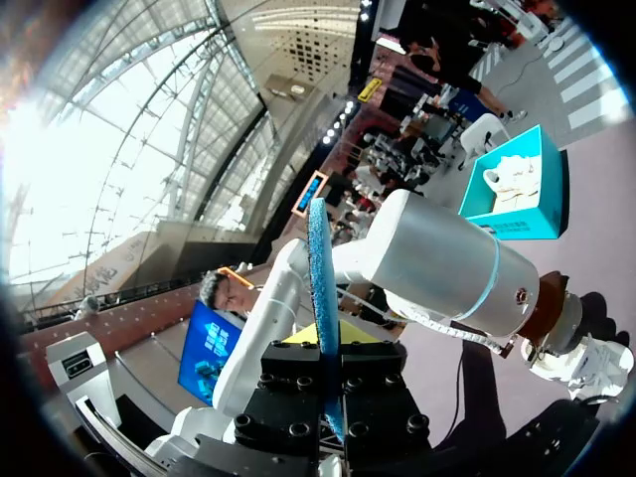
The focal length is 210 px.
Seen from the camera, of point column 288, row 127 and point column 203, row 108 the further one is point column 288, row 127.
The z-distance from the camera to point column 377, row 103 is 492 cm.
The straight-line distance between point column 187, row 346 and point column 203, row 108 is 473 cm.
